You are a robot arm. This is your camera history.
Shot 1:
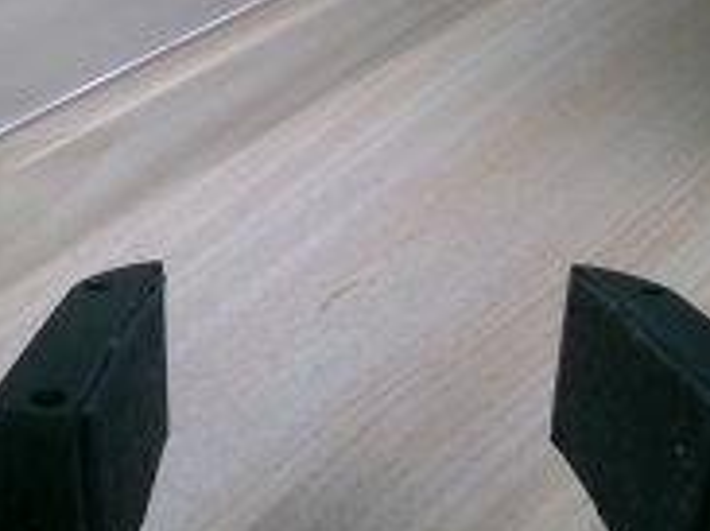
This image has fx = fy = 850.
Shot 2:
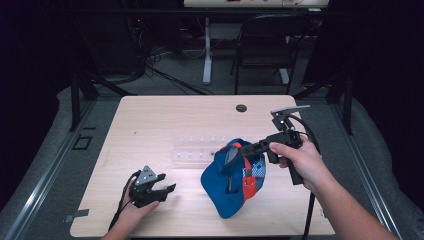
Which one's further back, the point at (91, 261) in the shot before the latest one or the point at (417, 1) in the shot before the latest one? the point at (417, 1) in the shot before the latest one
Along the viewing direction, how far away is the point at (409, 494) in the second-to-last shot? 13.1 cm
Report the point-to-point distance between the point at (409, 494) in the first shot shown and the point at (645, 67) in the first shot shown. 12.0 cm
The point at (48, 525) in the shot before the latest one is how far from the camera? 6.8 cm
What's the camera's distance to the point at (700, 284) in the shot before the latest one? 16.3 cm
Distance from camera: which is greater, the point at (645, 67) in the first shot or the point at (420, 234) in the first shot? the point at (645, 67) in the first shot
